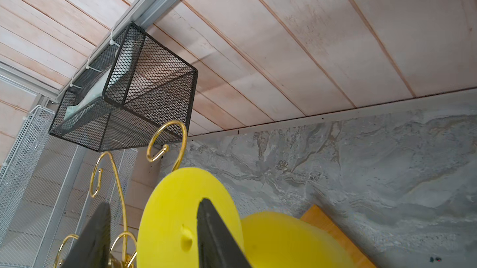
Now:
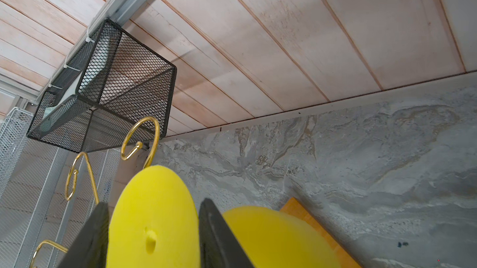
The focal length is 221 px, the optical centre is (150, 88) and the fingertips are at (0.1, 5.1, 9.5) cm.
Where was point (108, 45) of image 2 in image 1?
[133, 48]
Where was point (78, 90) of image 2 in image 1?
[105, 92]
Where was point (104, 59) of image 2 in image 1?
[129, 62]
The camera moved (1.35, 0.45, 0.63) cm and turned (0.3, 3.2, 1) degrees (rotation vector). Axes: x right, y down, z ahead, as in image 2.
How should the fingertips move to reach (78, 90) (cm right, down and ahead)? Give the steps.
Same point in image 1: (105, 92)
Lens distortion: small
Corrected for the turn = (105, 92) rotated by (-0.3, -3.2, -1) degrees = (92, 94)
Shift in x = 92 - 78 = 14 px
Pixels from centre = 92 - 150 = -58 px
Depth = (focal length * move right - pixels from centre * move ahead) / shift = (221 * 1.35 - (-58) * 0.63) / 14 = (298.35 - (-36.54)) / 14 = 334.89 / 14 = 23.9 cm
Right of the camera = (x - centre x) * depth / focal length = (78 - 150) * 23.9 / 221 = -7.8 cm
Down from the camera = (y - centre y) * depth / focal length = (90 - 88) * 23.9 / 221 = 0.2 cm
From the fingertips = (right, down, depth) - fingertips = (-7.8, 0.2, 23.9) - (0.1, 5.1, 9.5) = (-7.9, -4.9, 14.4) cm
Would closing now pinch that exact spot? no
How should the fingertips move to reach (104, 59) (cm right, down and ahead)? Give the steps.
Same point in image 1: (129, 62)
Lens distortion: small
Corrected for the turn = (129, 62) rotated by (-0.3, -3.2, -1) degrees = (116, 63)
Shift in x = 116 - 104 = 12 px
Pixels from centre = 116 - 150 = -34 px
Depth = (focal length * move right - pixels from centre * move ahead) / shift = (221 * 1.35 - (-34) * 0.63) / 12 = (298.35 - (-21.42)) / 12 = 319.77 / 12 = 26.6 cm
Right of the camera: about -5.5 cm
Down from the camera: about -3.3 cm
From the fingertips = (right, down, depth) - fingertips = (-5.5, -3.3, 26.6) - (0.1, 5.1, 9.5) = (-5.6, -8.4, 17.1) cm
Would closing now pinch that exact spot? no
